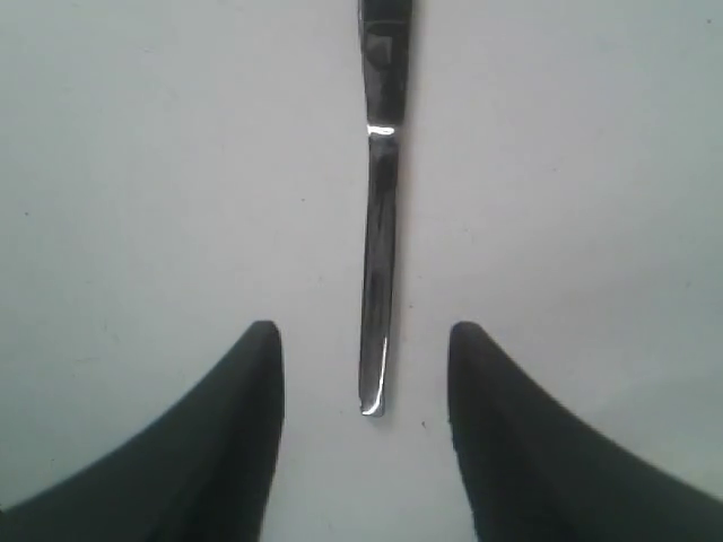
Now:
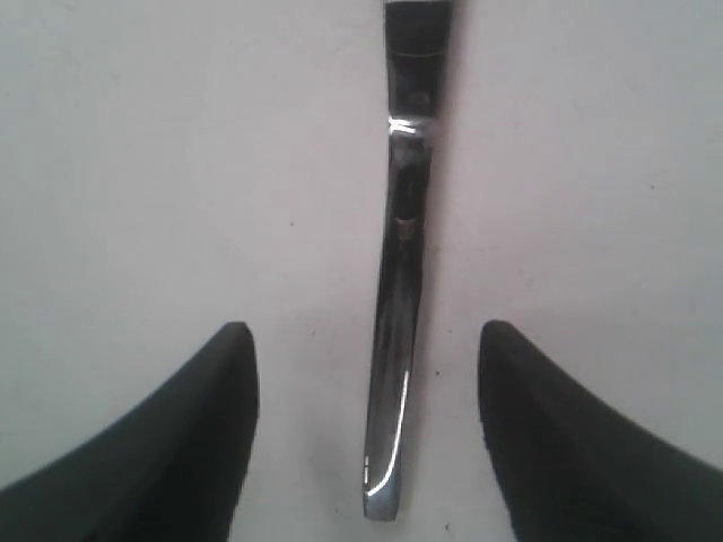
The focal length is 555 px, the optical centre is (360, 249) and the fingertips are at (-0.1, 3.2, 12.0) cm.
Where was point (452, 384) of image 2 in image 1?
[424, 314]
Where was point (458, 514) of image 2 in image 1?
[431, 416]
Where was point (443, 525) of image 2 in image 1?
[420, 422]
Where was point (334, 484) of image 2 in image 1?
[337, 394]
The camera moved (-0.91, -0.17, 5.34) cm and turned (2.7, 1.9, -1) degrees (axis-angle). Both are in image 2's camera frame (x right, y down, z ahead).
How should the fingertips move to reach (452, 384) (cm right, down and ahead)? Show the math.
Same point in image 1: (424, 314)
Lens distortion: small
With the camera's turn undone = (424, 314) rotated by (-2.7, -1.9, 1) degrees = (404, 341)
Shift in x = 404 − 452 = -48 px
Pixels from centre = 404 − 360 = 44 px
Depth = (focal length × move right − pixels from centre × move ahead) ÷ shift = (555 × (-0.91) − 44 × 5.34) ÷ (-48) = (-505.05 − 234.96) ÷ (-48) = -740.01 ÷ (-48) = 15.4 cm
Right of the camera = (x − centre x) × depth ÷ focal length = (452 − 360) × 15.4 ÷ 555 = 2.6 cm
Down from the camera = (y − centre y) × depth ÷ focal length = (384 − 249) × 15.4 ÷ 555 = 3.7 cm
From the fingertips = (right, down, depth) − fingertips = (2.6, 3.7, 15.4) − (-0.1, 3.2, 12.0) = (2.7, 0.5, 3.4) cm
Would the fingertips close on that exact spot? no
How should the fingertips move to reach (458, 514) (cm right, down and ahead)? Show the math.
Same point in image 1: (431, 416)
Lens distortion: small
With the camera's turn undone = (431, 416) rotated by (-2.7, -1.9, 1) degrees = (410, 445)
Shift in y = 445 − 514 = -69 px
Pixels from centre = 445 − 249 = 196 px
Depth = (focal length × move down − pixels from centre × move ahead) ÷ shift = (555 × (-0.17) − 196 × 5.34) ÷ (-69) = (-94.35 − 1046.64) ÷ (-69) = -1140.99 ÷ (-69) = 16.5 cm
Right of the camera = (x − centre x) × depth ÷ focal length = (458 − 360) × 16.5 ÷ 555 = 2.9 cm
Down from the camera = (y − centre y) × depth ÷ focal length = (514 − 249) × 16.5 ÷ 555 = 7.9 cm
From the fingertips = (right, down, depth) − fingertips = (2.9, 7.9, 16.5) − (-0.1, 3.2, 12.0) = (3.0, 4.7, 4.5) cm
Would the fingertips close on that exact spot? no
